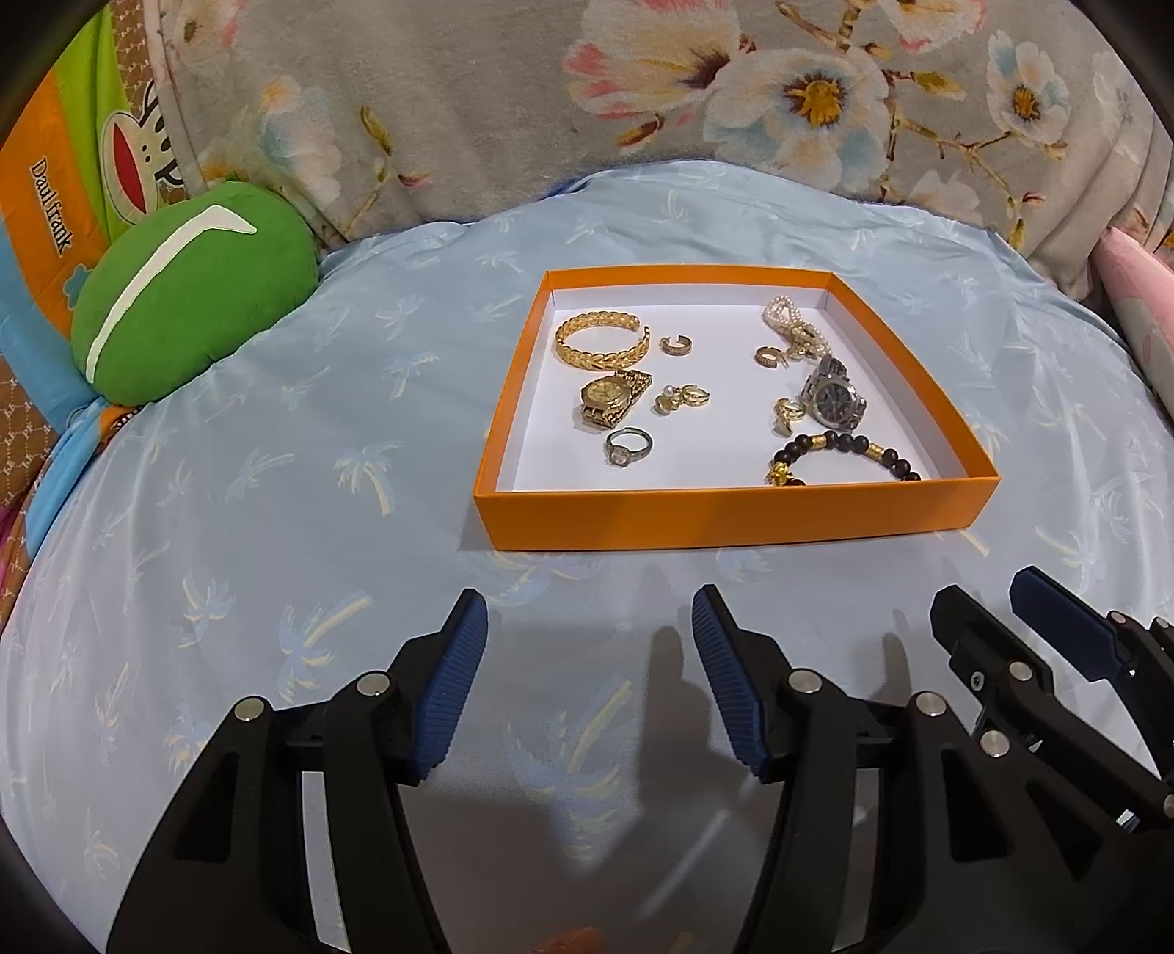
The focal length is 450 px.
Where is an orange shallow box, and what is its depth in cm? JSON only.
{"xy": [733, 514], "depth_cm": 14.1}
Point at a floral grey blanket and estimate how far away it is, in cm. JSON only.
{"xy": [660, 111], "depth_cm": 34.5}
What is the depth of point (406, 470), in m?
0.200
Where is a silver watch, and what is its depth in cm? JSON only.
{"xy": [833, 391], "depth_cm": 19.0}
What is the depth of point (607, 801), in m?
0.099
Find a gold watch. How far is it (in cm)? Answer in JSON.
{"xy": [614, 398], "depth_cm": 20.3}
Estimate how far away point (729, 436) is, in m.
0.198
